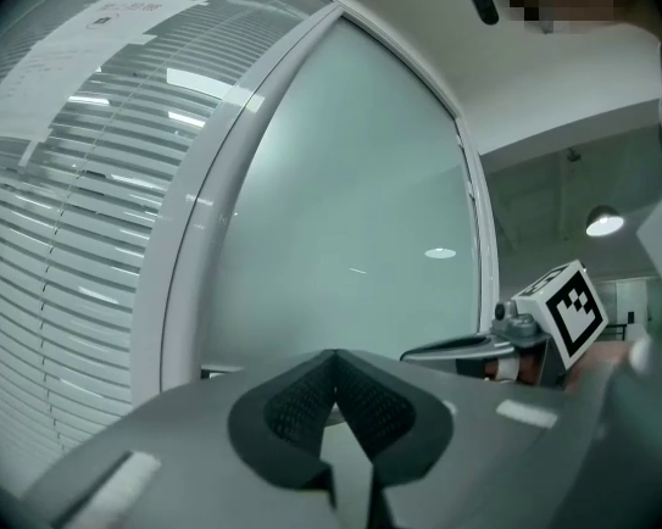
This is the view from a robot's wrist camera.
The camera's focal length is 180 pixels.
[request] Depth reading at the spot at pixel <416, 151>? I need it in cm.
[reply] 45.2
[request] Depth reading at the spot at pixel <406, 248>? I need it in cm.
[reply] 37.1
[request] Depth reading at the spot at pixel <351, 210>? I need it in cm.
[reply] 30.5
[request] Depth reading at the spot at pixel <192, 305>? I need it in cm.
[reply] 15.1
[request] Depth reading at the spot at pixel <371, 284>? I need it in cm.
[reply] 31.2
